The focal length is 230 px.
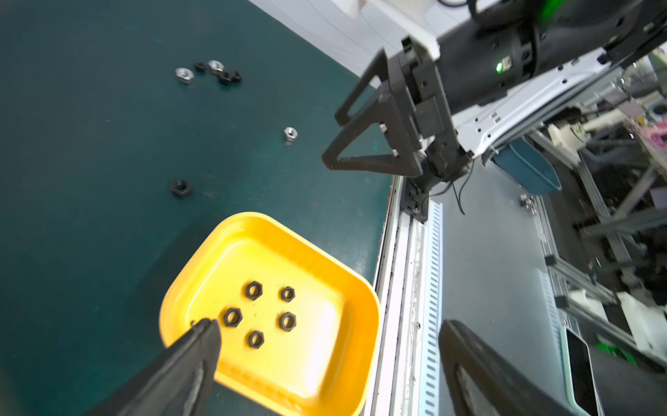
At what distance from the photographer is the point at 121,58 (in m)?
0.376

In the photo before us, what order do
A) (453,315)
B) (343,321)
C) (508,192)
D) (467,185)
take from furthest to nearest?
1. (508,192)
2. (467,185)
3. (453,315)
4. (343,321)

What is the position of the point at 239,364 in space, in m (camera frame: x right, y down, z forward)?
(-0.113, 0.175, 0.284)

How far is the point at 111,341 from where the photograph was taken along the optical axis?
9.70 inches

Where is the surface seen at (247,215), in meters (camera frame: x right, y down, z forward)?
(-0.110, 0.008, 0.298)

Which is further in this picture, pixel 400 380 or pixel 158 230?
pixel 400 380

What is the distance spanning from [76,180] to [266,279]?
265mm

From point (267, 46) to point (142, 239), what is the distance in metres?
0.479

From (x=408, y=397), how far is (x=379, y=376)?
0.052m

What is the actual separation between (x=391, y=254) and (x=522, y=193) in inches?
24.35

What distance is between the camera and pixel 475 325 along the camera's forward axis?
462mm

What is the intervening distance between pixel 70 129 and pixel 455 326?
47.4cm

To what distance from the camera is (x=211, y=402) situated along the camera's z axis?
262 mm

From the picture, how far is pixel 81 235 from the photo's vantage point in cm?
26.8

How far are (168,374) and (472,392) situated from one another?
0.319 feet

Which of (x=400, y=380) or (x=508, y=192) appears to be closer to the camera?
(x=400, y=380)

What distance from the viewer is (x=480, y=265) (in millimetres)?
542

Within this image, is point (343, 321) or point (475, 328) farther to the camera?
point (475, 328)

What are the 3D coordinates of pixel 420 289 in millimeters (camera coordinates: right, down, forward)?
(163, 141, 443)

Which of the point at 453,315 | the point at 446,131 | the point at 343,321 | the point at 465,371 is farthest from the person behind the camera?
the point at 453,315

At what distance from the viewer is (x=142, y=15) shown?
429 millimetres

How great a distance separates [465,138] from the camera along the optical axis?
45.1 cm

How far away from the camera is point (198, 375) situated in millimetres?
81
